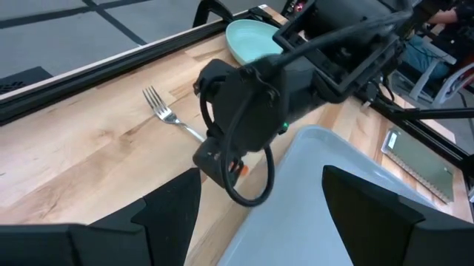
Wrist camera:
How far should I advance the hand so its fingertips are level with the fork @ (172, 114)?
Approximately 28.6 cm.
With respect to the gripper, is the fork @ (172, 114) located on the left or on the right?
My answer: left.
